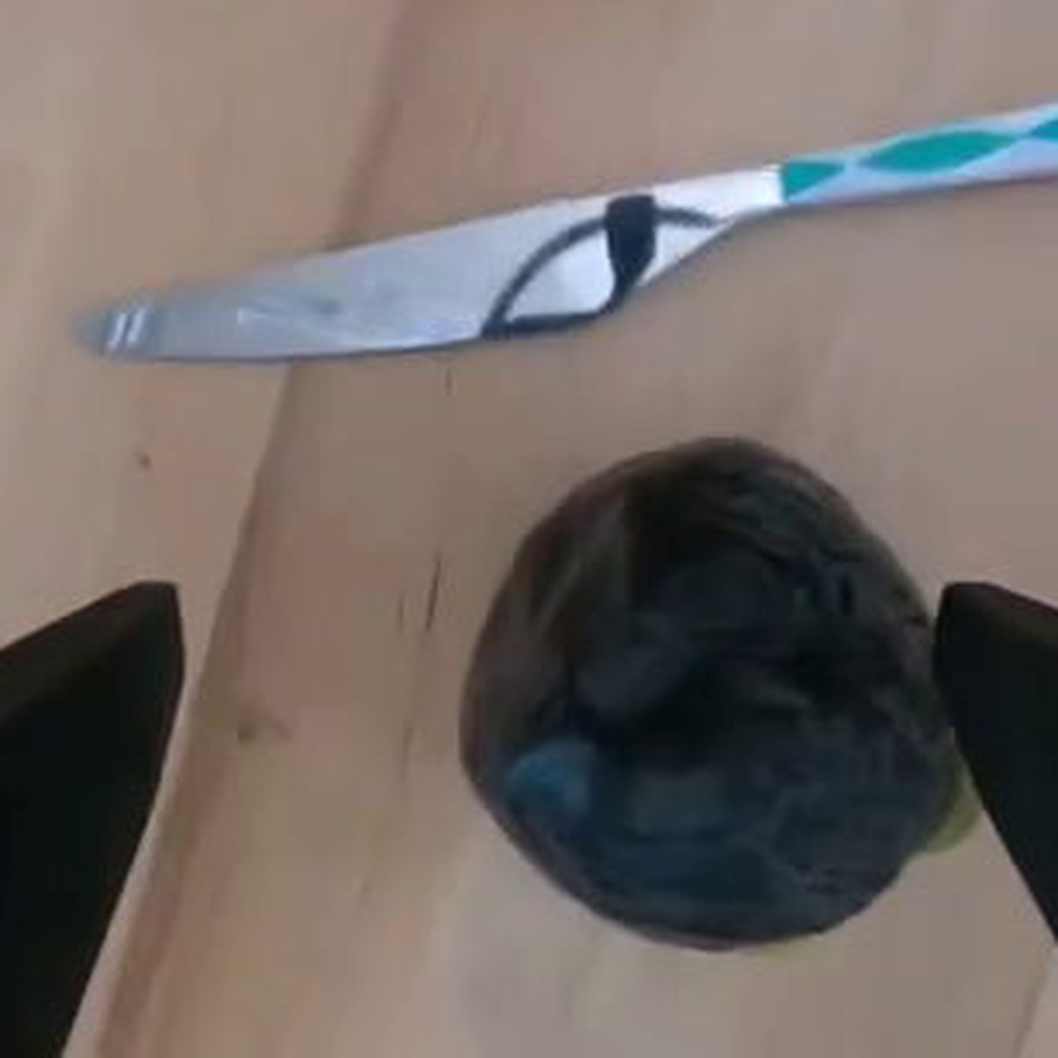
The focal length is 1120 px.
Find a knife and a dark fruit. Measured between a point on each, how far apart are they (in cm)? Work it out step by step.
Knife: pixel (804, 198), depth ≈ 16.6 cm
Dark fruit: pixel (711, 690), depth ≈ 12.0 cm
Difference across the image ≈ 6.8 cm
Depth difference = 16.6 − 12.0 = 4.6 cm
Distance = √(difference across the image² + depth difference²) = √(6.8² + 4.6²) = 8.2 cm
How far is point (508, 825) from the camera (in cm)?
13.1
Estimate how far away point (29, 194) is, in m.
0.174
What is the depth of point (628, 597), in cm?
12.4
